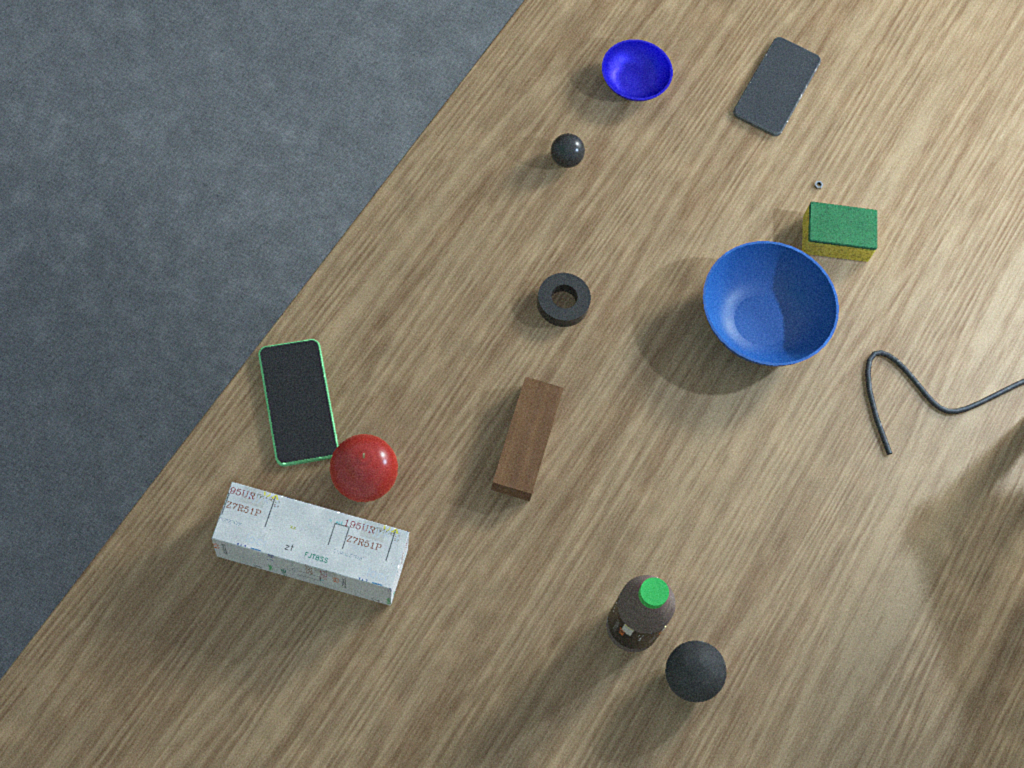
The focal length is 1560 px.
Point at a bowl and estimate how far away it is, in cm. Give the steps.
Location: (770, 303)
Endpoints: (704, 304), (838, 304)
Span in pixels = 838 − 704 = 134 px
Real span ≈ 16.0 cm
Depth = focal length × real span / span in pixels = 1560 × 16.0 / 134 = 186.3 cm
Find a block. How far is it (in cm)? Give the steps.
Location: (527, 439)
Endpoints: (510, 495), (543, 382)
Span in pixels = √((543 − 510)² + (495 − 382)²) = 118 px
Real span ≈ 14.2 cm
Depth = focal length × real span / span in pixels = 1560 × 14.2 / 118 = 187.7 cm
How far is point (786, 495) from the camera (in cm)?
182.5
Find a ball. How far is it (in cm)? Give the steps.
Location: (695, 671)
Endpoints: (674, 649), (717, 692)
Span in pixels = √((717 − 674)² + (692 − 649)²) = 61 px
Real span ≈ 6.4 cm
Depth = focal length × real span / span in pixels = 1560 × 6.4 / 61 = 163.7 cm
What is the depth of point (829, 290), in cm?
188.0
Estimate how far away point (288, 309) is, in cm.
186.2
